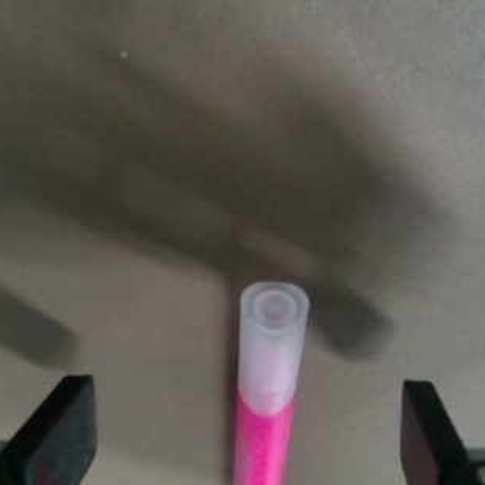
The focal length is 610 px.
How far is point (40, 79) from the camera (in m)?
0.10
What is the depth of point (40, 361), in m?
0.16
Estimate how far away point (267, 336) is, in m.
0.14
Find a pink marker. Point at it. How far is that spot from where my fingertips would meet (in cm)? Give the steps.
Where the fingertips would meet: at (247, 425), depth ~ 16.4 cm
Pink marker: at (272, 306), depth ~ 13.7 cm
Ahead = object depth - fingertip depth = 13.7 - 16.4 = -2.7 cm
Right of the fingertips ~ 0.7 cm
Down from the fingertips ~ -3.7 cm
Total distance = sqrt(ahead**2 + right**2 + down**2) = sqrt((-2.7)**2 + 0.7**2 + (-3.7)**2) = 4.6 cm
